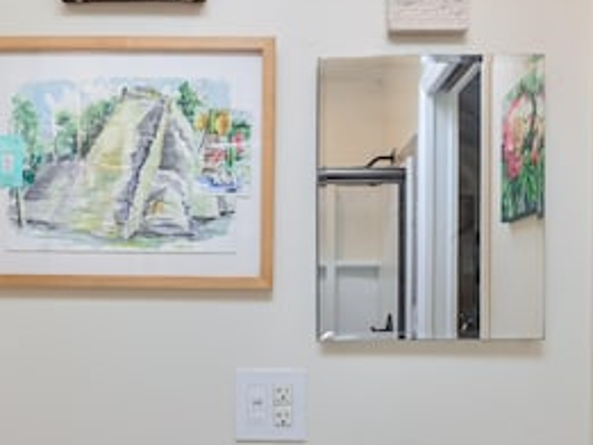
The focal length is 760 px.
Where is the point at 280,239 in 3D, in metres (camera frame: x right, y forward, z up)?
(-0.03, 1.40, -0.04)

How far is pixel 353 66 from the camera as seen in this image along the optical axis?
142cm

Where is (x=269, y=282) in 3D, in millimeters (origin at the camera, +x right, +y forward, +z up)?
(-50, 1378, -113)

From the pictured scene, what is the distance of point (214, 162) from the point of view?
1.40m

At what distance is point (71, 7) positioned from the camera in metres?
1.43

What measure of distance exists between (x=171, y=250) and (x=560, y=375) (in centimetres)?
75

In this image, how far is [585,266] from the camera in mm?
1424

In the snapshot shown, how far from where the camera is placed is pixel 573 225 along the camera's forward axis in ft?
4.69

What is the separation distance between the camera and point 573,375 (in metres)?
1.39

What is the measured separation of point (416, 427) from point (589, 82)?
702mm

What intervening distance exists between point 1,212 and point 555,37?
1.06 meters

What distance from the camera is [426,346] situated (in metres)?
1.39

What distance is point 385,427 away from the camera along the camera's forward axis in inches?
53.7

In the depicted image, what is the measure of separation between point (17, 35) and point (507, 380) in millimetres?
1096

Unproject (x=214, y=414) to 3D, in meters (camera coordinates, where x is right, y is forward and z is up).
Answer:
(-0.15, 1.36, -0.35)

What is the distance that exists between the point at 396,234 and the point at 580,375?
43cm

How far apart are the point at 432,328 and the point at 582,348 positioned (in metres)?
0.28

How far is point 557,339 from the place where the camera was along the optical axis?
1403mm
